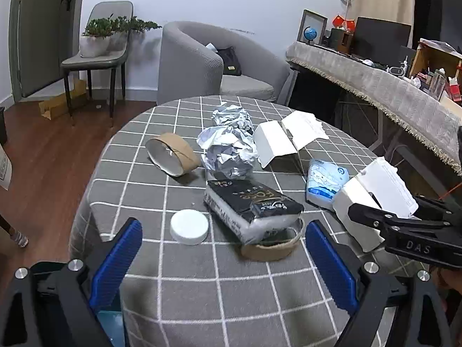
is the brown tape roll seen at [168, 145] over 11 centimeters wide
Format: JSON

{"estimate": false}

How far apart are the plant seen at [101, 26] and the brown tape roll seen at [168, 145] in real space, point to point? (Unit: cm) A rough figure will do. Format: JSON

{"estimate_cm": 125}

What's nearer the camera in this picture, the plant seen at [101, 26] or the blue tissue pack? Format: JSON

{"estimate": "blue tissue pack"}

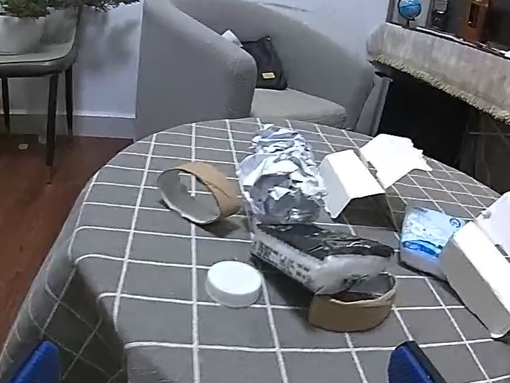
is the white round lid over 1 centimeter wide
Format: JSON

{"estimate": true}

How far apart are the brown tape roll seen at [192, 208] and the white round lid seen at [233, 285] in real space, point to point? (Unit: cm) A rough figure will do. Format: JSON

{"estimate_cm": 10}

What's nearer the camera in this picture, the brown tape roll seen at [192, 208] or the white round lid? Format: JSON

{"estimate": "white round lid"}

